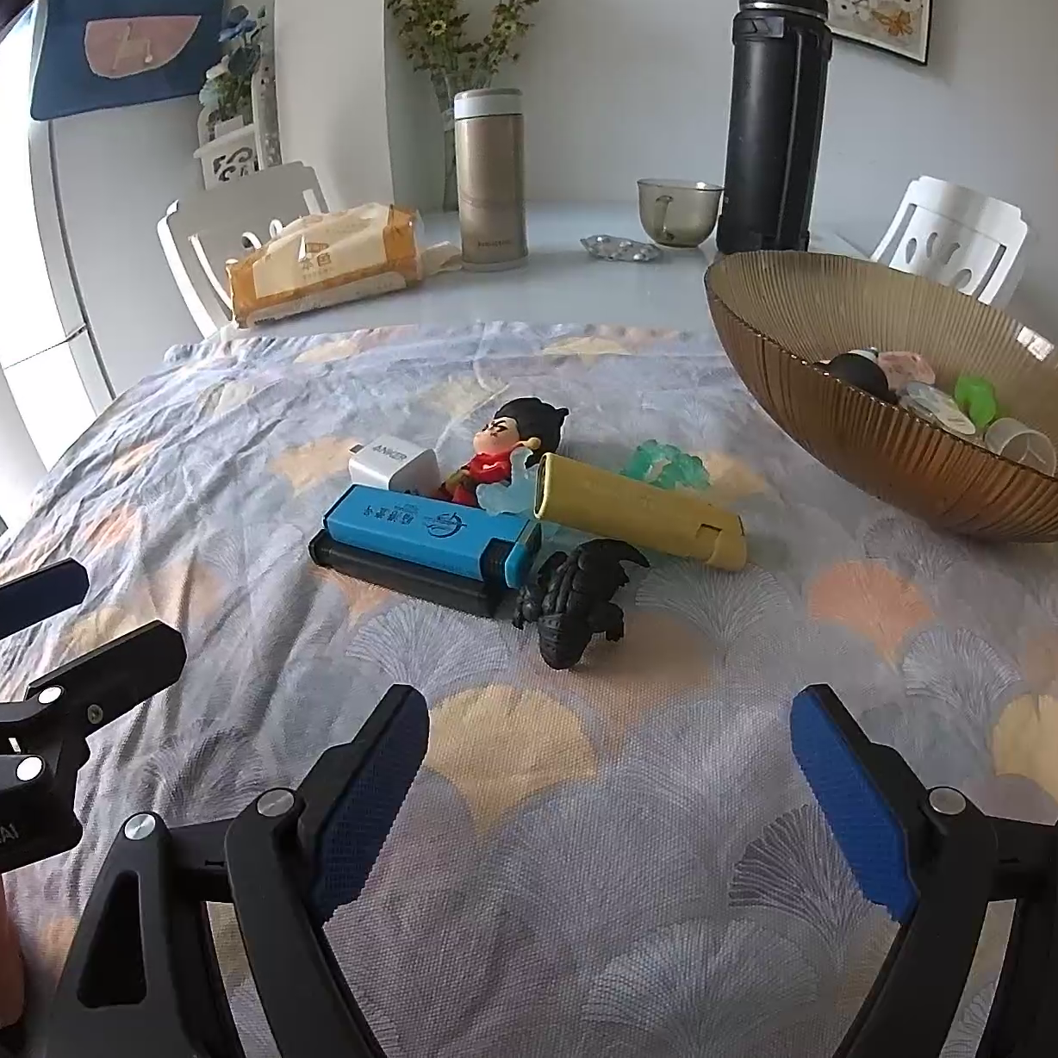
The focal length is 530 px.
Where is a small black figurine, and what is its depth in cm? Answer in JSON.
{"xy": [568, 597], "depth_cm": 15.5}
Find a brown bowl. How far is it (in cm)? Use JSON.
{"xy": [783, 313], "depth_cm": 29.4}
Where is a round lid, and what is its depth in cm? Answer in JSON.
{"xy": [472, 102], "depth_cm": 35.1}
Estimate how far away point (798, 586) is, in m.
0.188
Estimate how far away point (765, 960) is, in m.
0.099
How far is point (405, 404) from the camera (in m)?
0.275
